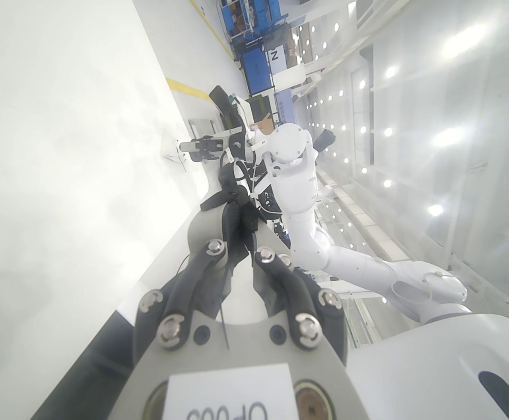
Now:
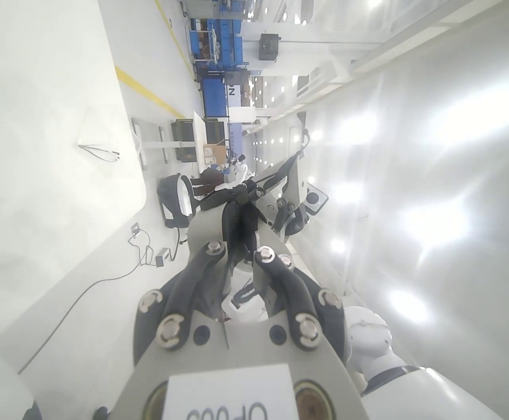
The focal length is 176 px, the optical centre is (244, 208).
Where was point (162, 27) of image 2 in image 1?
[197, 20]
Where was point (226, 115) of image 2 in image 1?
[272, 85]
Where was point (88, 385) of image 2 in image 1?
hidden
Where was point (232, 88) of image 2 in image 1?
[274, 51]
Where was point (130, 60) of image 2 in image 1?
[178, 67]
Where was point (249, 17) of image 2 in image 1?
out of view
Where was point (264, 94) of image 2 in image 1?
[313, 43]
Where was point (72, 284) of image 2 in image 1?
[175, 256]
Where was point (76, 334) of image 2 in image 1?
hidden
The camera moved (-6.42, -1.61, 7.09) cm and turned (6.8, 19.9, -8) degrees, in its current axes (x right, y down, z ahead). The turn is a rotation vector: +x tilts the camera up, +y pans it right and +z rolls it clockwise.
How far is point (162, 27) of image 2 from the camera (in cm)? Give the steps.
Match in image 1: (197, 20)
Lens distortion: small
Corrected for the turn = (197, 20) rotated by (-6.8, -19.9, 8) degrees = (161, 31)
Disparity in y = 31 - 27 = 4 px, too small to triangulate
Depth ≈ 270.5 cm
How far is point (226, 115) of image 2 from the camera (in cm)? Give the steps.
Match in image 1: (272, 85)
Lens distortion: small
Corrected for the turn = (272, 85) rotated by (-6.8, -19.9, 8) degrees = (225, 115)
Disparity in x = 225 - 226 = -1 px, too small to triangulate
Depth ≈ 579.6 cm
